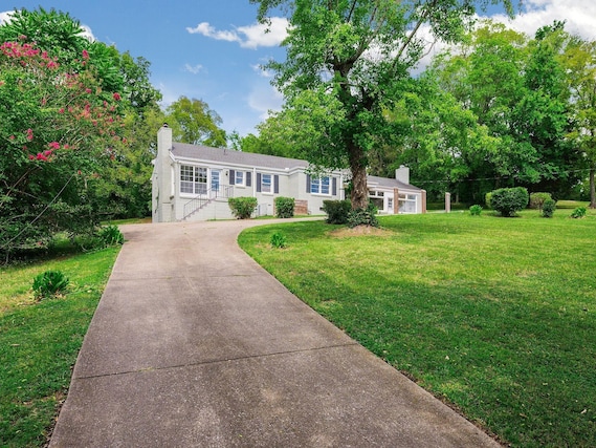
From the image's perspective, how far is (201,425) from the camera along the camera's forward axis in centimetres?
255

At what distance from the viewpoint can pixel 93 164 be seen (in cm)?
1004

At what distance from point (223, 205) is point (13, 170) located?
14.1 metres

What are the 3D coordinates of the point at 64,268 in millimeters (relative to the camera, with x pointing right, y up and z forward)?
(-5459, -1029, 8302)

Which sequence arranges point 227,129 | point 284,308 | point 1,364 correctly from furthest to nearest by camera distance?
point 227,129 → point 284,308 → point 1,364

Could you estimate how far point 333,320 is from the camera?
15.8 feet

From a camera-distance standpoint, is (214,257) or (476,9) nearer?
(214,257)

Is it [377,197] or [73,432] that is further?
[377,197]

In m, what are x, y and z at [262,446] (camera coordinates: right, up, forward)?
(-0.23, -1.46, 2.35)

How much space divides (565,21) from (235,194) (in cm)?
3085

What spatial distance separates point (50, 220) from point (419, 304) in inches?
380

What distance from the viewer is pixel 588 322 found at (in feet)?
14.5

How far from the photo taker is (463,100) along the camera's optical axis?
34579 millimetres

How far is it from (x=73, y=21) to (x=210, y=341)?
50.0 feet

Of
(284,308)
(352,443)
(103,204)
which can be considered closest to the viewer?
(352,443)

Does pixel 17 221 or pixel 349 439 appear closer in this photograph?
pixel 349 439

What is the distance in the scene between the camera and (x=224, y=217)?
23.0 meters

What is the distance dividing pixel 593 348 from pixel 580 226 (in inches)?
482

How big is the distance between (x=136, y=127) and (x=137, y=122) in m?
1.16

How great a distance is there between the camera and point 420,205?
34.5 m

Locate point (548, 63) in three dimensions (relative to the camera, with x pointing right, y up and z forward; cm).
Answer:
(1975, 1265, 2869)

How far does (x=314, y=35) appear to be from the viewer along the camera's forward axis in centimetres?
1128

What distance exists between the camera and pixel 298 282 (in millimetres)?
6610
